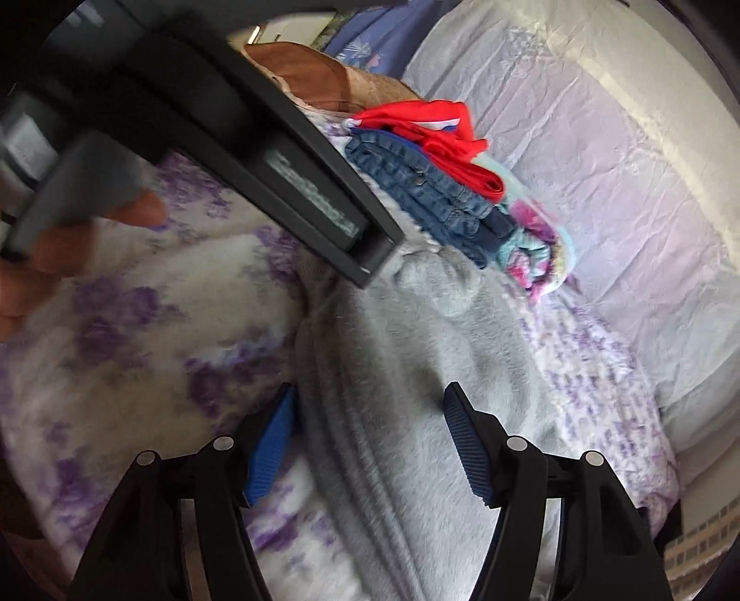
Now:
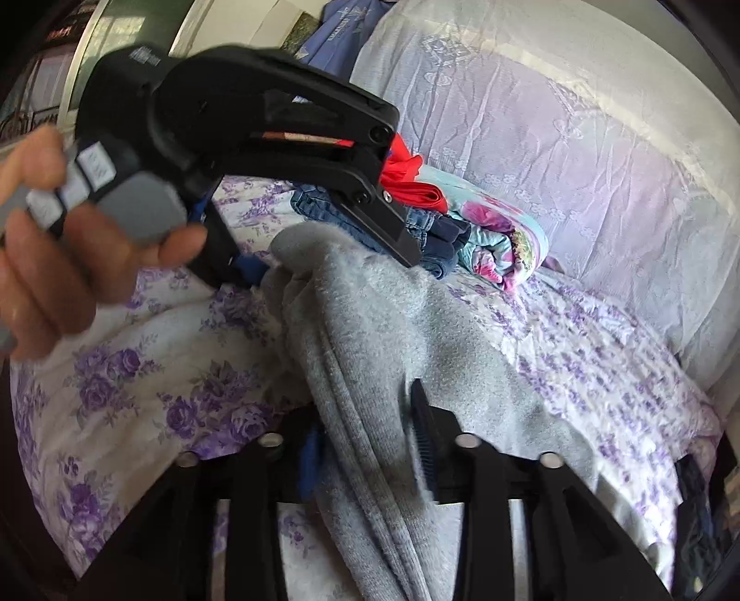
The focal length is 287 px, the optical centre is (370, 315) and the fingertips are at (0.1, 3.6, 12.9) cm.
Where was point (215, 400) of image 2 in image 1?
[249, 371]
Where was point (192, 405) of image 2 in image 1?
[221, 373]
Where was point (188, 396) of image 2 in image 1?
[218, 363]
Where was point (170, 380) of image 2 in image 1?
[197, 337]
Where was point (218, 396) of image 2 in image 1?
[253, 367]
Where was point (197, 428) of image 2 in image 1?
[225, 405]
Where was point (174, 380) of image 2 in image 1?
[202, 338]
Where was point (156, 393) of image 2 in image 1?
[177, 352]
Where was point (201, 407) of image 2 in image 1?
[232, 377]
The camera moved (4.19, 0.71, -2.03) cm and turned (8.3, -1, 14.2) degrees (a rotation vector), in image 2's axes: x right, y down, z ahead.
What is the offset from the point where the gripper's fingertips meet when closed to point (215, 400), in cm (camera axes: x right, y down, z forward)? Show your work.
Match in image 1: (249, 371)
Lens distortion: too large to triangulate
Depth ≈ 12.9 cm
Right of the camera ≈ -8.1 cm
Down from the camera ≈ 4.4 cm
Offset = (right, down, depth) − fingertips = (-8.1, 4.4, 12.9) − (0.1, 3.6, 12.9) = (-8.2, 0.8, 0.0) cm
Between the fingers? no
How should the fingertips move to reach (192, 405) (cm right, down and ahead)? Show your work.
Match in image 1: (221, 373)
Lens distortion: too large to triangulate
Depth ≈ 12.0 cm
Right of the camera ≈ -9.1 cm
Down from the camera ≈ 4.5 cm
Offset = (right, down, depth) − fingertips = (-9.1, 4.5, 12.0) − (0.1, 3.6, 12.9) = (-9.2, 0.9, -0.9) cm
Between the fingers? no
